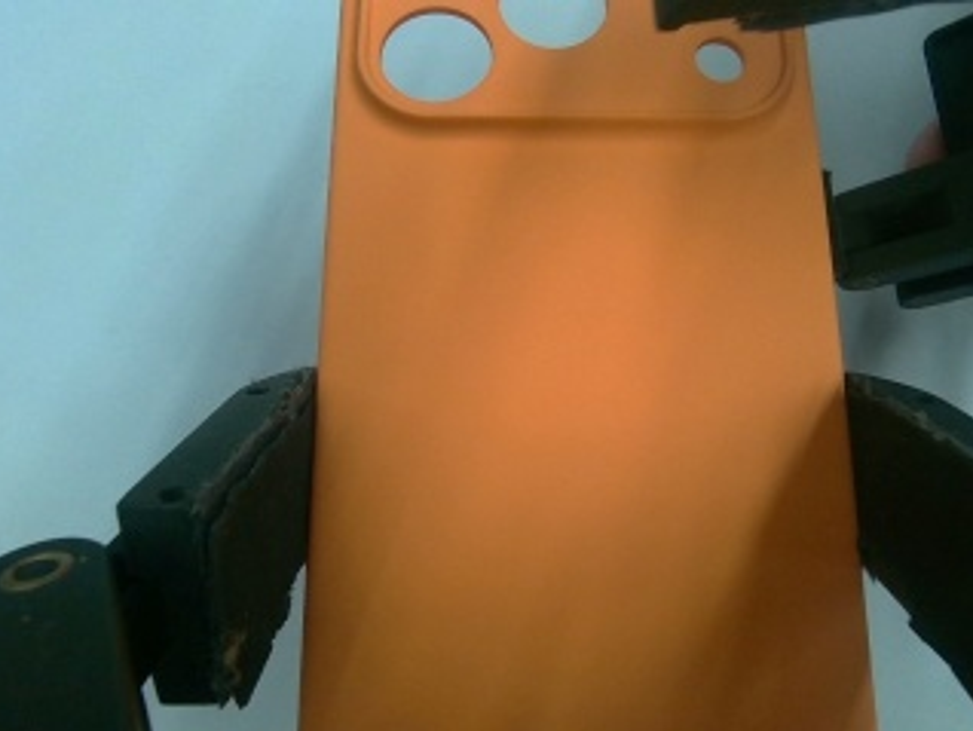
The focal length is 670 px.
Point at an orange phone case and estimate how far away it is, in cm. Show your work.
Pixel: (585, 558)
Opposite edges: (319, 367), (839, 367)
Span in pixels = 839 − 319 = 520 px
Real span ≈ 7.1 cm
Depth = focal length × real span ÷ span in pixels = 670 × 7.1 ÷ 520 = 9.1 cm
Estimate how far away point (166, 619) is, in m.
0.063
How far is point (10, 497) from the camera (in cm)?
16.7
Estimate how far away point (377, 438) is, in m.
0.087
